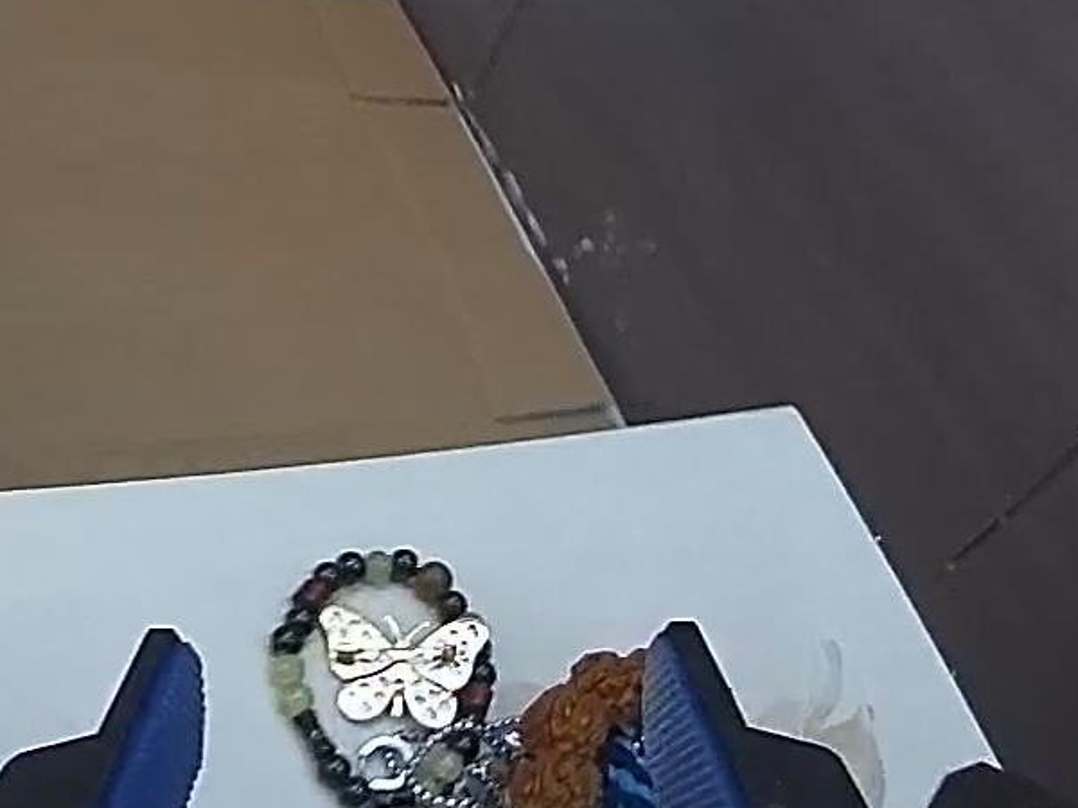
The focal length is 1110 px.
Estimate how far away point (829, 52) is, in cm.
80.6
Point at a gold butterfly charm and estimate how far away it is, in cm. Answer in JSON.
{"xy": [379, 668], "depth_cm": 27.0}
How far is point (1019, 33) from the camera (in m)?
0.651
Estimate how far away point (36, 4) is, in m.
1.159
